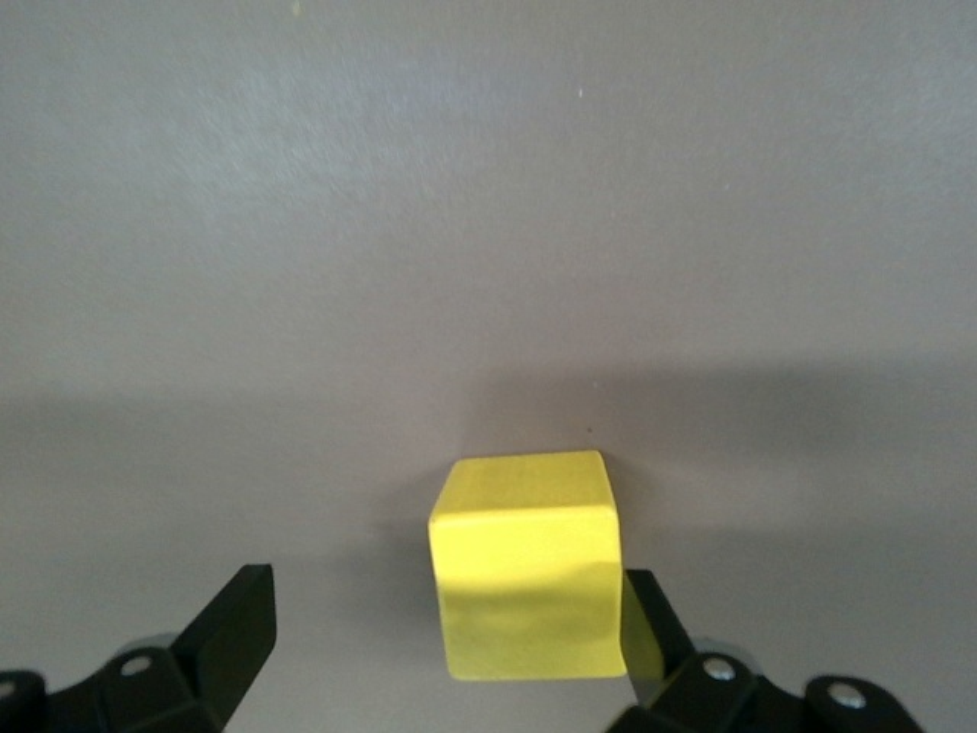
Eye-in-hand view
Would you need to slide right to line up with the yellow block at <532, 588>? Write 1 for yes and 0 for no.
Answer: 1
